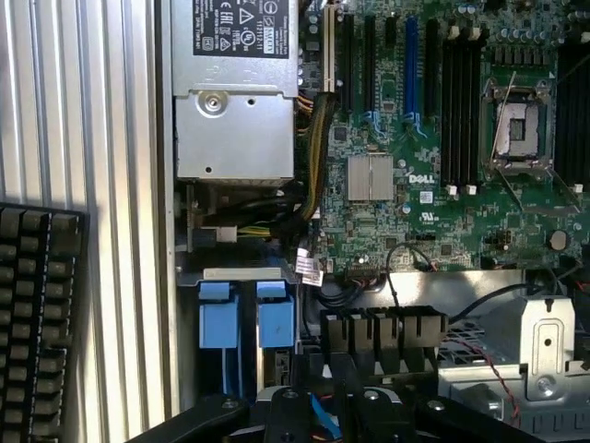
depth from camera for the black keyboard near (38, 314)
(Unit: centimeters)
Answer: 31.9 cm
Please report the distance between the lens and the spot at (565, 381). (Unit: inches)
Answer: 11.6 in
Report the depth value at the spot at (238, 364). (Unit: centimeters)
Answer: 24.9 cm
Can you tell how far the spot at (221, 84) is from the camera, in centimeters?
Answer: 18.7 cm
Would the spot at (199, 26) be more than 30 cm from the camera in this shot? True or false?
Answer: false
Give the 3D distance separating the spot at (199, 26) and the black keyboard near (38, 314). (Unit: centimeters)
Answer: 28.8 cm
